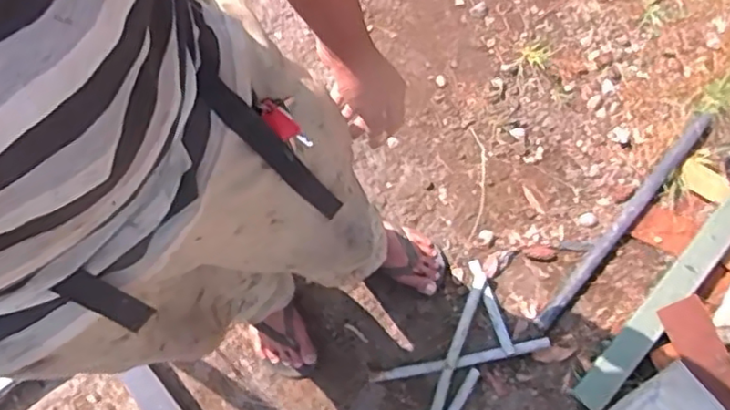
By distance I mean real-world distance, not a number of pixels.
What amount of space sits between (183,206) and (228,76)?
4.17 inches

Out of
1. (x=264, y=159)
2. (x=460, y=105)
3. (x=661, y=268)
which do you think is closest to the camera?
(x=264, y=159)

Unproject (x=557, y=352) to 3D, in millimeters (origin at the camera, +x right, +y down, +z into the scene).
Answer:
(369, 283, 1197)

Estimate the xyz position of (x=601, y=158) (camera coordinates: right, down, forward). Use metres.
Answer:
(0.493, -0.095, 1.301)

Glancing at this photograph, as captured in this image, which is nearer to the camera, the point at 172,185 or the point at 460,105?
the point at 172,185

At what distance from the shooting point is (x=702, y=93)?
1.32m

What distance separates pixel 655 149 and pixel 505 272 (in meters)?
0.41

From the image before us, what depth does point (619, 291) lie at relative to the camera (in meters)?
1.21

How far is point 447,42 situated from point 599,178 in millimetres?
438

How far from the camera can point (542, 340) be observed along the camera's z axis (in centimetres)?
120.5

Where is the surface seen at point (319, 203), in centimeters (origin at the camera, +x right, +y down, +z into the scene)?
(-4.8, -0.1, 66.6)

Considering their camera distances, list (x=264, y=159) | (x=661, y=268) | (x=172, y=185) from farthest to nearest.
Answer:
(x=661, y=268)
(x=264, y=159)
(x=172, y=185)

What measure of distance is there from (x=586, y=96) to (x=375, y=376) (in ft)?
2.39

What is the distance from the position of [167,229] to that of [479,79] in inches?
39.70

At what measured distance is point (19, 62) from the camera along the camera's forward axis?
22.8 centimetres

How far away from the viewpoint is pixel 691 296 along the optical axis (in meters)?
1.12

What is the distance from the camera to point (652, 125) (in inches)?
51.50

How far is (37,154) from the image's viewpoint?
0.27 m

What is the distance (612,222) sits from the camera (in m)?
1.28

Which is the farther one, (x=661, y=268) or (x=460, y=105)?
(x=460, y=105)

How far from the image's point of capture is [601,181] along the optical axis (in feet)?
4.25

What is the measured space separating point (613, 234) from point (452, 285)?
0.35m

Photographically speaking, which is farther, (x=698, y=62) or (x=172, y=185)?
(x=698, y=62)
